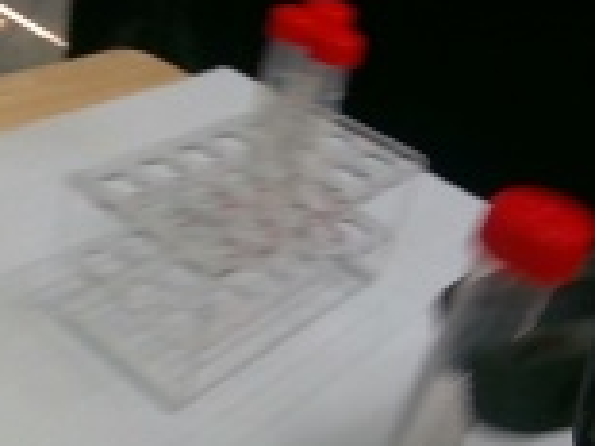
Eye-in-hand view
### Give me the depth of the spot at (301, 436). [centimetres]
~34.4 centimetres

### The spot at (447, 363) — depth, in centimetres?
~20.9 centimetres

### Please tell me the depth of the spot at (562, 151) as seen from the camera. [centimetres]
~104.1 centimetres

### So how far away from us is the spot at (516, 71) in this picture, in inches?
~42.0 inches

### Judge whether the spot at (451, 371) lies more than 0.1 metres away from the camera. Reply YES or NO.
YES

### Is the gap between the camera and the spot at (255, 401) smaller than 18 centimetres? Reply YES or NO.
NO

